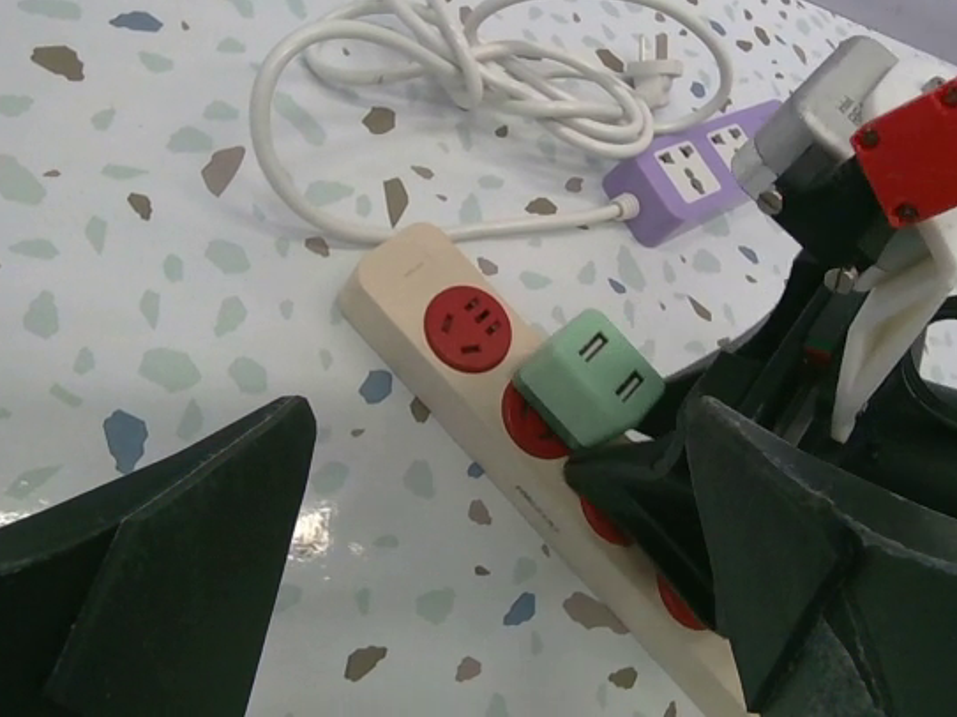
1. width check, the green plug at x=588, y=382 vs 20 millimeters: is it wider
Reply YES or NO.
YES
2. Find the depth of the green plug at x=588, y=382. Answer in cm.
Approx. 23.5 centimeters
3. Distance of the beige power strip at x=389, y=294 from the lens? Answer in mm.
Approx. 264 millimeters
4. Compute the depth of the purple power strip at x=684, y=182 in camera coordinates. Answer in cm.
Approx. 37.1 centimeters
